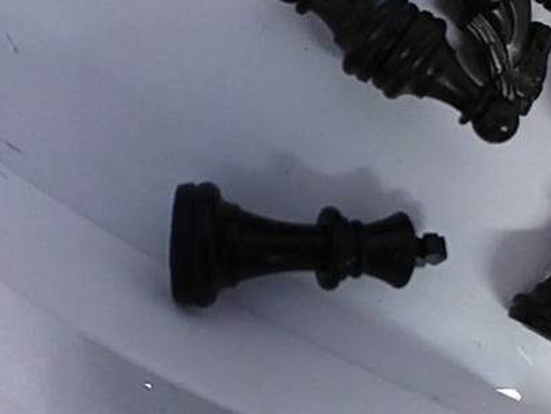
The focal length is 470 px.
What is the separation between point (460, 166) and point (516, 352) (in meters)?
0.043

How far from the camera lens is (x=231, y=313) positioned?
8.2 centimetres

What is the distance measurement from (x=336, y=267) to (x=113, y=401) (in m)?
0.056

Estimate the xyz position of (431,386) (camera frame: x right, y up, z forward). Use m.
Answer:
(0.032, -0.038, 0.089)

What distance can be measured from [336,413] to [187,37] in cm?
6.8

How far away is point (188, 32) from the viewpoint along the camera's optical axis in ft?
0.248

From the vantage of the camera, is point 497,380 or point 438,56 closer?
point 438,56

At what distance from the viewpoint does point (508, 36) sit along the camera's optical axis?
68mm

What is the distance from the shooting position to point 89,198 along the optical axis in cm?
8.1

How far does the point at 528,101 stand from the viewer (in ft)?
0.239

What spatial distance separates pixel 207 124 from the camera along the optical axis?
79 mm

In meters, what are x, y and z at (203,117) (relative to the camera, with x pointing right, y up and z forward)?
(-0.012, 0.015, 0.078)

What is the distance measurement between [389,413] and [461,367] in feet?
0.068

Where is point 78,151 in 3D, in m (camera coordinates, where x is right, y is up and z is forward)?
(-0.036, 0.010, 0.079)

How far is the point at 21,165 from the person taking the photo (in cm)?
7.9

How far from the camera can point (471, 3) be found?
6.6cm

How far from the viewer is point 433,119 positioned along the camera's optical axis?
0.079 metres

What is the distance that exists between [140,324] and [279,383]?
24 millimetres
